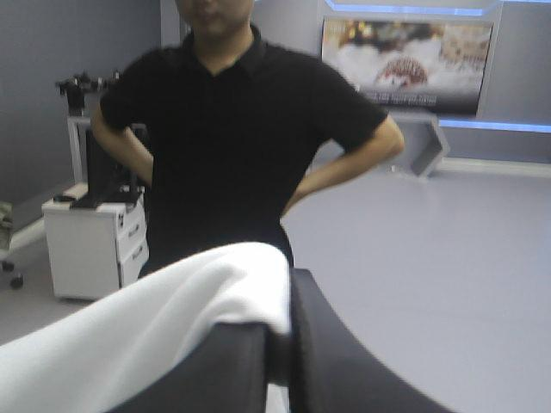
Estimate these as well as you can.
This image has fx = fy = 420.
camera to the point at (412, 325) distance pls
2.26 m
Find the smooth grey floor and give the pixel.
(448, 258)
At which pixel can you see a white drawer cabinet, and how far away, in m?
(95, 241), 2.32 m
Would you say the grey wall at (43, 129) is behind the point at (525, 322), depth-wise, from the camera's view?
Yes
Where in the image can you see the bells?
Not in frame
